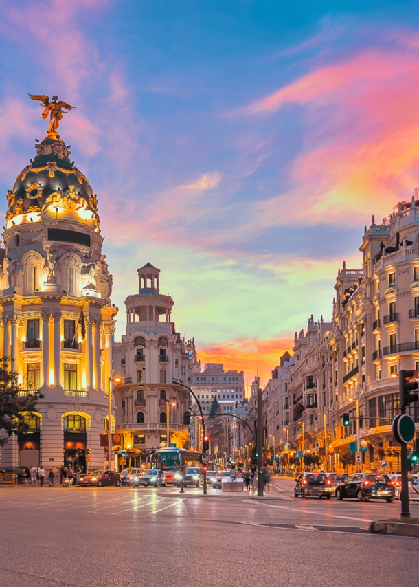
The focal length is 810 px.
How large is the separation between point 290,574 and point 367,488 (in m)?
29.9

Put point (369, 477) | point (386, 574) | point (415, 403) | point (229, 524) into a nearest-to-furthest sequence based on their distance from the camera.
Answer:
point (386, 574) < point (229, 524) < point (369, 477) < point (415, 403)

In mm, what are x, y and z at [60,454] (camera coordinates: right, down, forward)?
(-14519, 15654, 79000)

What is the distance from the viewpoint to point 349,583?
973 cm

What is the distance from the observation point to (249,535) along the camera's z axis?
16188mm

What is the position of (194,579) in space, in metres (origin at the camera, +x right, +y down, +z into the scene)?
(-0.19, 3.54, 10.07)

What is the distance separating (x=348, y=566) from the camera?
1112 cm

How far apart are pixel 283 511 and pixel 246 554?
15.7m

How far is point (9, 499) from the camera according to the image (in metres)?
35.7

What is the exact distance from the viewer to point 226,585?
9648 millimetres

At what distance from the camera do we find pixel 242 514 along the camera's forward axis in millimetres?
24469

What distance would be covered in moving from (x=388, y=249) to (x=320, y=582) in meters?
63.4

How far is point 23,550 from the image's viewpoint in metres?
13.4

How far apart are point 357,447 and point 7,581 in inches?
2235

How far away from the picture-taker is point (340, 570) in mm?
10812

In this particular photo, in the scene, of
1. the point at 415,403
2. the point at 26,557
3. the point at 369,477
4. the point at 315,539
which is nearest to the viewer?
the point at 26,557

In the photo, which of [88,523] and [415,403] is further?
[415,403]

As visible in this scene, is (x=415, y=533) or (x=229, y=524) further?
(x=229, y=524)

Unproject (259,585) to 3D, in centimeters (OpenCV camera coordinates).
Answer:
(60, 346, 964)

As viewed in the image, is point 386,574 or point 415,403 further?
point 415,403

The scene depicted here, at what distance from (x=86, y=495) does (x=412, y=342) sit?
32.5 m

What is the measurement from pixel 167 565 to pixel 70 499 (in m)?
26.6

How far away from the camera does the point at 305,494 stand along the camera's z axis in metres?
44.2
